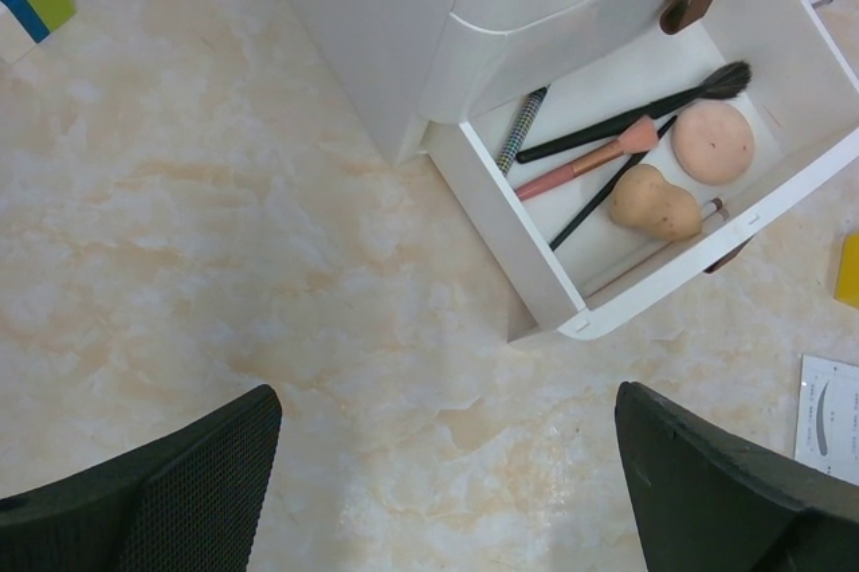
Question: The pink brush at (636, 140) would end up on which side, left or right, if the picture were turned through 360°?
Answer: Right

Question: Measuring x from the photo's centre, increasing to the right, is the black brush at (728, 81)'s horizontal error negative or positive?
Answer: Positive

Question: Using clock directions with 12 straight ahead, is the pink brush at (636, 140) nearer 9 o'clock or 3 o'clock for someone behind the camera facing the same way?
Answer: 3 o'clock

